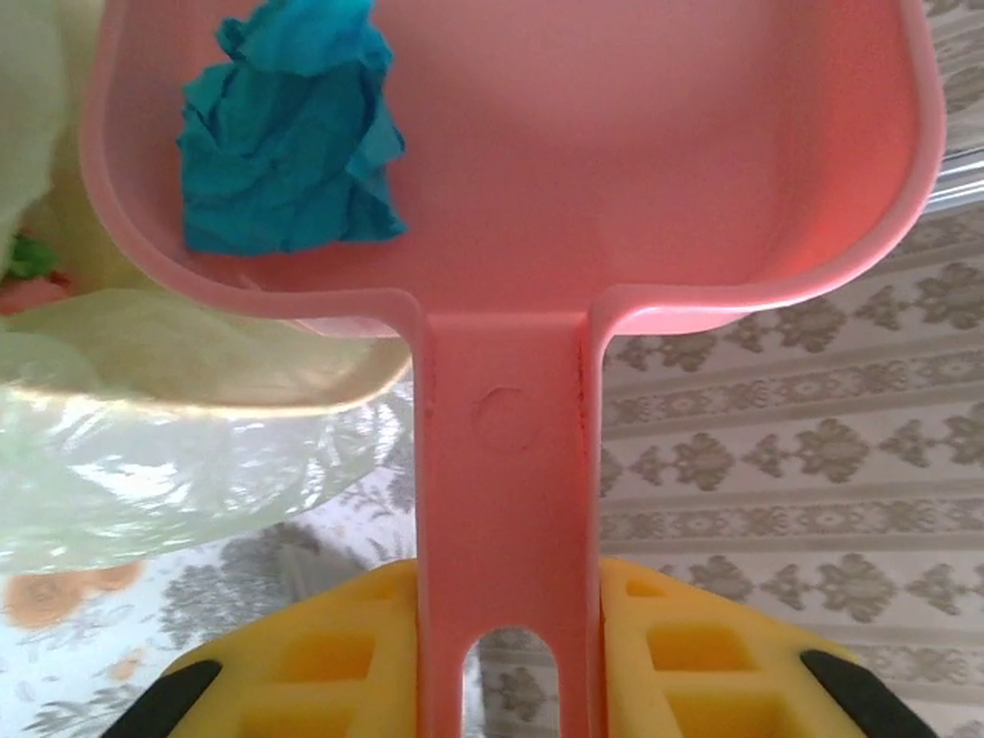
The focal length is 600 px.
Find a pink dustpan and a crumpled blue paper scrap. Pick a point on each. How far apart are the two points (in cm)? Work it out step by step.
Pink dustpan: at (617, 152), depth ≈ 11.9 cm
Crumpled blue paper scrap: at (286, 139), depth ≈ 11.4 cm
Offset in the image plane ≈ 6.4 cm
Depth offset = 11.9 − 11.4 = 0.5 cm
Straight-line distance = √(offset in the image plane² + depth offset²) = √(6.4² + 0.5²) = 6.4 cm
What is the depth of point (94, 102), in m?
0.094
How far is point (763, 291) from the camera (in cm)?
8.2
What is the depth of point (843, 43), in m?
0.110
